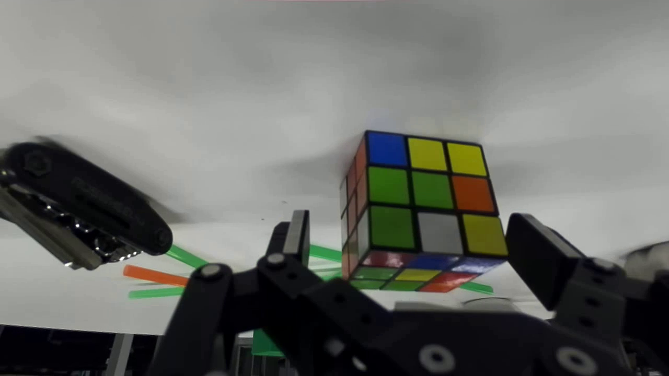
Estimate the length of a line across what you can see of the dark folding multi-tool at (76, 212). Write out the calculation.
Physical size: about 4.7 cm
Opposite edges: (52, 254), (102, 169)
Apparent size = sqrt((102 - 52)^2 + (254 - 169)^2) = 99 px
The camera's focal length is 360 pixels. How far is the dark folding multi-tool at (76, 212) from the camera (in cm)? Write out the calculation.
Depth = focal length * physical size / apparent size = 360 * 4.7 / 99 = 17.1 cm
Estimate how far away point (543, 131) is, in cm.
15.3
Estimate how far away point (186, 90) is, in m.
0.129
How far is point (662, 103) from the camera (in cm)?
13.8
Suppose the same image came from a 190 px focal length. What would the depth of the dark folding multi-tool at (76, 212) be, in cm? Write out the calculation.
Depth = focal length * physical size / apparent size = 190 * 4.7 / 99 = 9.0 cm
